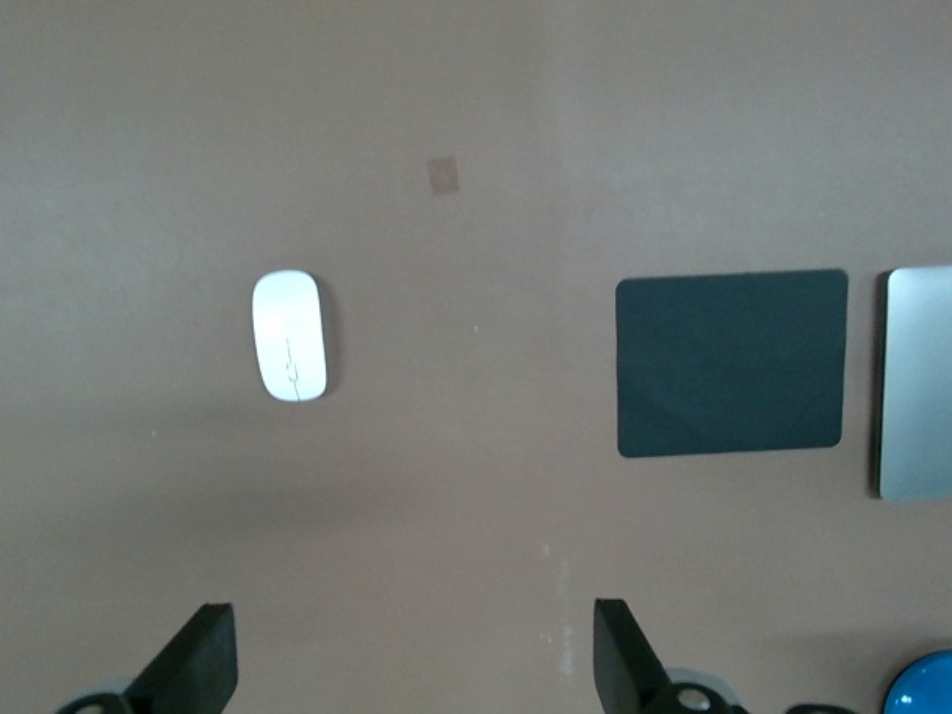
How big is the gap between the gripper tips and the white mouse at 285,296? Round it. 0.40 meters
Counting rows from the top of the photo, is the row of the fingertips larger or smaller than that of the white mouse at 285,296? larger
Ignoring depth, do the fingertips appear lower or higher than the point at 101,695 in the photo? higher
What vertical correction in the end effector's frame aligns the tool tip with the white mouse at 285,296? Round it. 0.10 meters up
